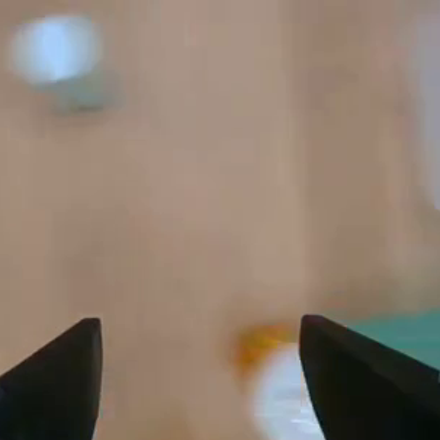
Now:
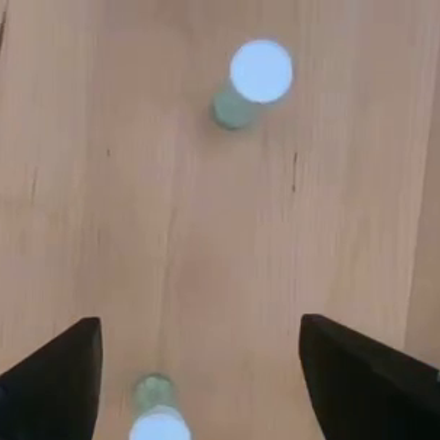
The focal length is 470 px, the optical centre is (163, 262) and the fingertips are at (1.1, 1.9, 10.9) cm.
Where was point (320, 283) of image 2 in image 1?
[214, 242]
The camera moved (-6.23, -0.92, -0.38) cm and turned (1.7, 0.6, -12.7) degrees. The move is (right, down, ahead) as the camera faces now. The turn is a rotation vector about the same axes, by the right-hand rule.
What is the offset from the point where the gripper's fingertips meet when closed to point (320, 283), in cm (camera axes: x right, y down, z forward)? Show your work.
Match in image 1: (214, 242)
Lens distortion: small
With the camera's turn undone = (214, 242) rotated by (-1.7, -0.6, 12.7) degrees = (211, 267)
Disparity in x = 211 - 320 = -109 px
Pixels from centre = 211 - 163 = 48 px
Depth = (focal length × move right - pixels from centre × move ahead) / disparity = (470 × (-6.23) - 48 × (-0.38)) / (-109) = (-2928.1 - (-18.24)) / (-109) = -2909.86 / (-109) = 26.7 cm
Right of the camera = (x - centre x) × depth / focal length = (320 - 163) × 26.7 / 470 = 8.9 cm
Down from the camera = (y - centre y) × depth / focal length = (283 - 262) × 26.7 / 470 = 1.2 cm
Offset = (right, down, depth) - fingertips = (8.9, 1.2, 26.7) - (1.1, 1.9, 10.9) = (7.8, -0.7, 15.8) cm
Between the fingers? no
